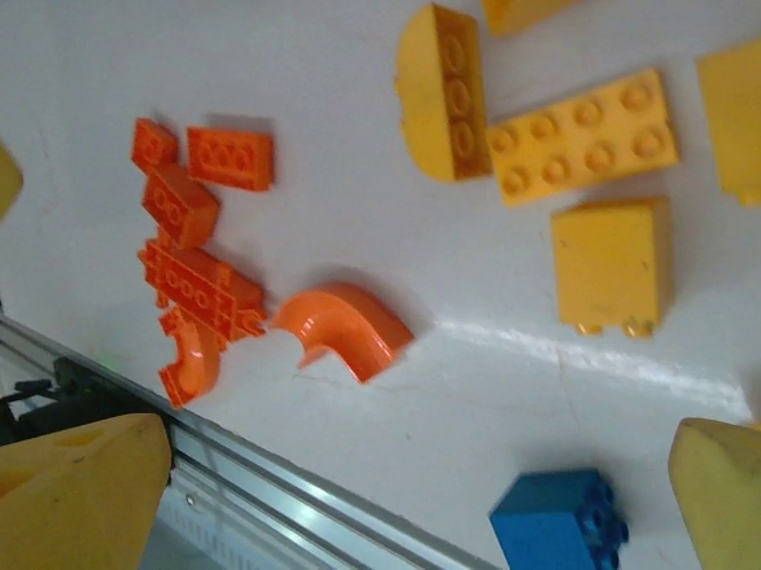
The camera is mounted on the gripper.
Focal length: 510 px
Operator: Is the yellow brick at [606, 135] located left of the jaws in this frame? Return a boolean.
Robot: False
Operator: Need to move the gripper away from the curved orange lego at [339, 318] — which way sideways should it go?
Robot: right
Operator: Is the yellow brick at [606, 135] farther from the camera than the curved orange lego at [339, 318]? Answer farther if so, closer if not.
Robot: closer
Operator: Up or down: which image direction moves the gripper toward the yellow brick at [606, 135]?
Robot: up
